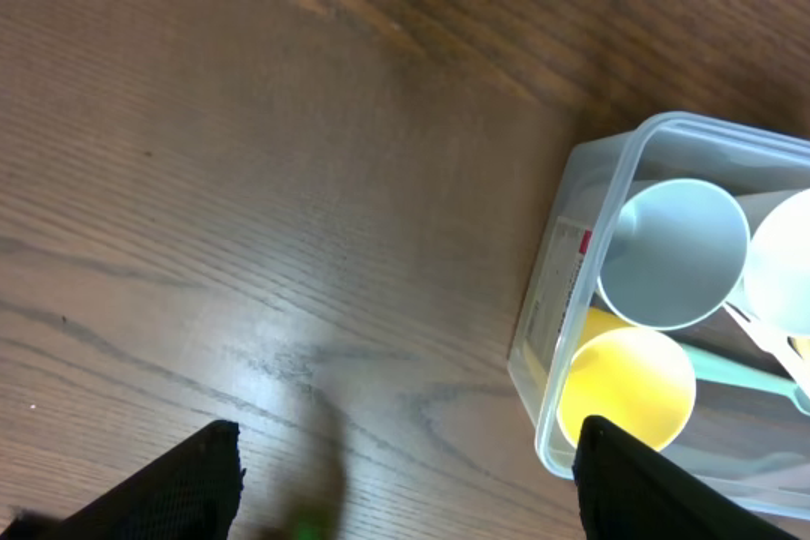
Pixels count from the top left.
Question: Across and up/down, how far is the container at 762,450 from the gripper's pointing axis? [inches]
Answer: right by 11.1 in; down by 8.6 in

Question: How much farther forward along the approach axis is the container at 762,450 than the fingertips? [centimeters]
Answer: 20.4 cm

